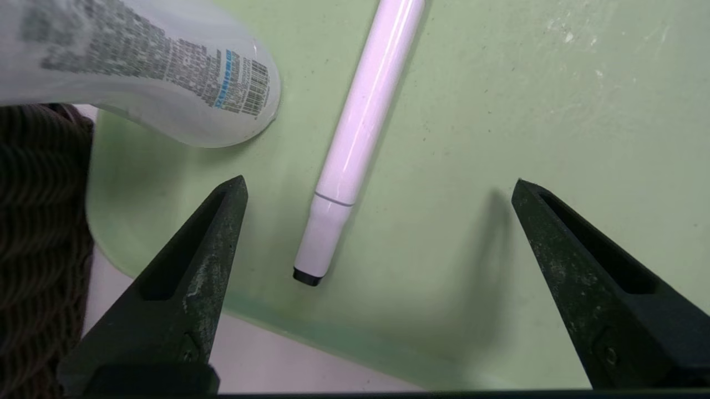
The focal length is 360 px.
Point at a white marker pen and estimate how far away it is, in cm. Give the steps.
Position in the image: (395, 22)
Edge pixels: (335, 131), (374, 145)
Size in pixels = √((374 - 335)² + (145 - 131)²) = 41 px
Real size ≈ 1.5 cm
Distance from the camera = focal length × real size / size in pixels = 360 × 1.5 / 41 = 13.2 cm
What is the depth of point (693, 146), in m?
0.121
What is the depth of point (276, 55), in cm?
15.0
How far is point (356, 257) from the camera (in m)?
0.150
